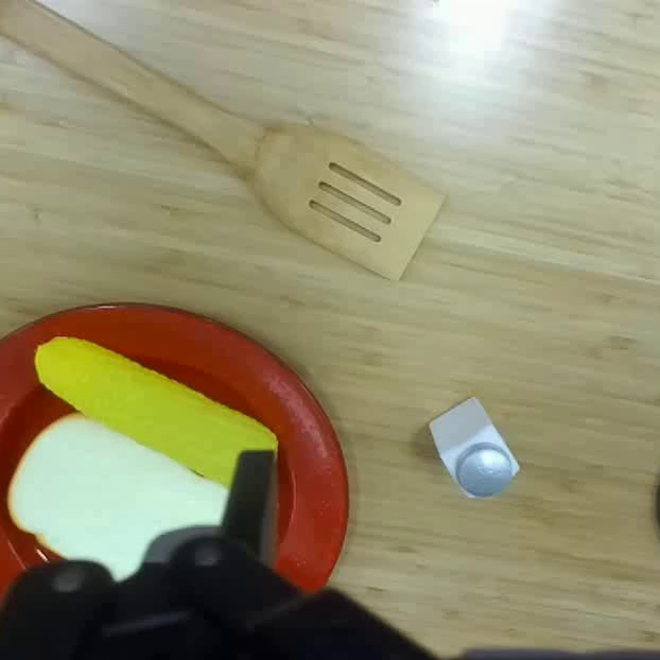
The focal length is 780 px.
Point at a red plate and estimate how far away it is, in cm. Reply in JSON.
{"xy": [1, 406], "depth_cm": 44.9}
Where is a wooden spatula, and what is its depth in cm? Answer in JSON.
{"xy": [331, 187], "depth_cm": 42.7}
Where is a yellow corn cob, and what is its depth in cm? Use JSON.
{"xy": [119, 394], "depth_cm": 42.3}
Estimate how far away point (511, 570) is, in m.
0.542
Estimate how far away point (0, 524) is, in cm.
47.9
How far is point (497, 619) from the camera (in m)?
0.557
